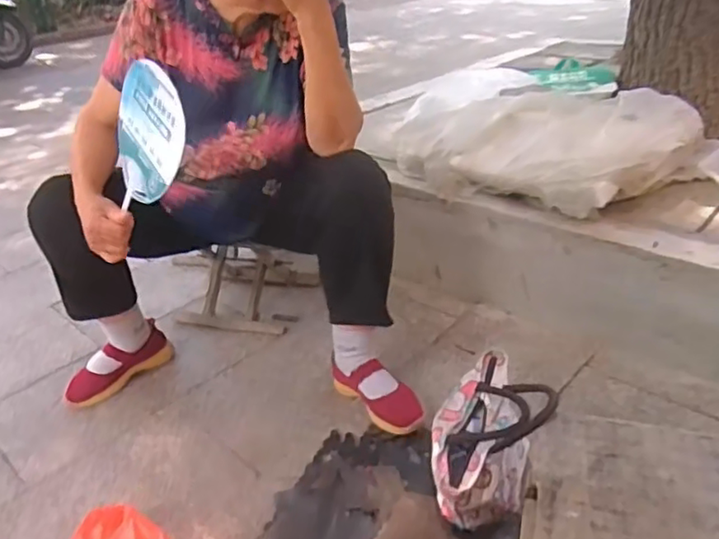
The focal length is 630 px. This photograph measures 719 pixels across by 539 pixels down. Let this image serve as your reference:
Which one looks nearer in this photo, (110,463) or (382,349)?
(110,463)

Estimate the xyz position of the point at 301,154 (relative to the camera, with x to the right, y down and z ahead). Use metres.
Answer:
(-0.106, -0.209, 1.137)

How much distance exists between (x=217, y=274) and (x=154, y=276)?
0.315 meters

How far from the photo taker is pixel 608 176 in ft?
3.828

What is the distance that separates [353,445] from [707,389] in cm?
64.4

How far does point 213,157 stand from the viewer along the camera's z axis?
1.118m

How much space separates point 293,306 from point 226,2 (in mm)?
706

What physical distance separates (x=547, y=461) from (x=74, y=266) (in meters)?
0.873

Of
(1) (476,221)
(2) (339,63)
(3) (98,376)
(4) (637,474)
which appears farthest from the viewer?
(1) (476,221)

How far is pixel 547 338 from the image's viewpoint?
4.312ft

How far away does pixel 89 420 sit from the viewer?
1207 millimetres

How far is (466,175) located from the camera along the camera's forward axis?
138.7 centimetres

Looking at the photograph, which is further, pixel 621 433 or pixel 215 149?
pixel 215 149

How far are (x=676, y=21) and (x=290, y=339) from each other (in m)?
1.145

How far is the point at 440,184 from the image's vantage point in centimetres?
135.2

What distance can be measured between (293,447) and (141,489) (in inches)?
10.49

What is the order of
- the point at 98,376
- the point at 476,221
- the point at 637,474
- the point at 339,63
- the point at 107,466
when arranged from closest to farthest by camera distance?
the point at 637,474 → the point at 339,63 → the point at 107,466 → the point at 98,376 → the point at 476,221

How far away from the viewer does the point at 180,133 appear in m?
0.839

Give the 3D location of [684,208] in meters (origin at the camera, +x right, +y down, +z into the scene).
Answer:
(0.641, -0.120, 1.263)

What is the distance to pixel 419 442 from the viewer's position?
1076mm

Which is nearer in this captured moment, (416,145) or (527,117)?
(527,117)

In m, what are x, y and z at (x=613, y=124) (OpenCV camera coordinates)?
(0.482, -0.275, 1.208)

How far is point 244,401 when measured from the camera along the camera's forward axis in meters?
1.235
